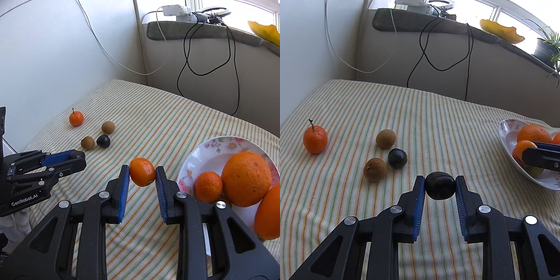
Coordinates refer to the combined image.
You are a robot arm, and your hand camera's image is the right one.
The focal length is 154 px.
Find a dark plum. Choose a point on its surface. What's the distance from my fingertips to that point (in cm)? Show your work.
Where the fingertips would meet: pixel (440, 181), depth ≈ 13.1 cm
Dark plum: pixel (440, 185), depth ≈ 10.7 cm
Forward = object depth − fingertip depth = 10.7 − 13.1 = -2.4 cm
Right of the fingertips ≈ 0.0 cm
Down from the fingertips ≈ -0.3 cm
Straight-line distance = √(forward² + right² + down²) = √((-2.4)² + 0.0² + (-0.3)²) = 2.4 cm
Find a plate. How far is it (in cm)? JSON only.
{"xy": [508, 135], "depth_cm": 27.6}
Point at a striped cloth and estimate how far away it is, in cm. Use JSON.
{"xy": [443, 129], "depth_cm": 25.9}
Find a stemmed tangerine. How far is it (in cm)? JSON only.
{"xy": [315, 136], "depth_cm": 14.3}
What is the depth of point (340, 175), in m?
0.145
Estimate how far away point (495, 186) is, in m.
0.198
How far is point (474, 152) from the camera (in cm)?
24.0
